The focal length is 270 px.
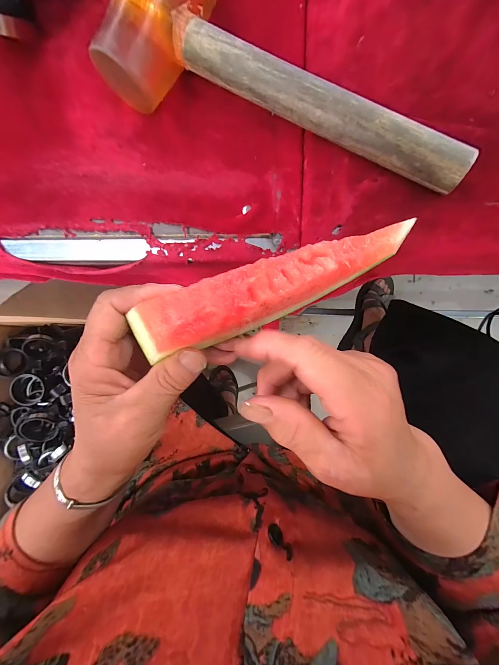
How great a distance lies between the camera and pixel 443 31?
208mm

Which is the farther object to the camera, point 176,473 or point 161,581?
point 176,473

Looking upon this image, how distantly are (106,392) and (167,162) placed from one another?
0.20 meters

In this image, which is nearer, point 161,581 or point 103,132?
point 161,581

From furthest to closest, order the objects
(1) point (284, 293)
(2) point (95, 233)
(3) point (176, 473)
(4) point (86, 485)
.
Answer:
(3) point (176, 473), (2) point (95, 233), (4) point (86, 485), (1) point (284, 293)

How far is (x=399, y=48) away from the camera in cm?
21.3

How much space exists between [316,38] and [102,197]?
0.733 feet

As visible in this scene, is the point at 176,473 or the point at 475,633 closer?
the point at 475,633

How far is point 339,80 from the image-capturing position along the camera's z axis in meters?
0.22

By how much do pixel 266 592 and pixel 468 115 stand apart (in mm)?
357

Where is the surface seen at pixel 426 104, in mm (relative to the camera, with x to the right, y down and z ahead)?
(134, -172, 204)

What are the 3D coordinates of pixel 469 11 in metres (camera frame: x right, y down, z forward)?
(0.167, -0.244, 0.205)

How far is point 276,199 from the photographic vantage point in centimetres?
22.6

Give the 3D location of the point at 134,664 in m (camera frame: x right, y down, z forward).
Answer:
(-0.059, 0.171, 0.139)

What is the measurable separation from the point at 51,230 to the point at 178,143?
0.14m

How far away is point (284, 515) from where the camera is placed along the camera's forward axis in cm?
20.2

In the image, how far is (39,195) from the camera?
25.3 cm

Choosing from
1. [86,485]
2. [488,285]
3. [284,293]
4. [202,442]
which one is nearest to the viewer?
[284,293]

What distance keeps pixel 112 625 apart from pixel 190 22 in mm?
387

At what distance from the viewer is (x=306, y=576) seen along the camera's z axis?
0.562 feet

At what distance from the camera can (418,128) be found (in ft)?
0.58

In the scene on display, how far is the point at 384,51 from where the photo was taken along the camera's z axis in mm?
214

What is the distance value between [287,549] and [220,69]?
34.2 cm
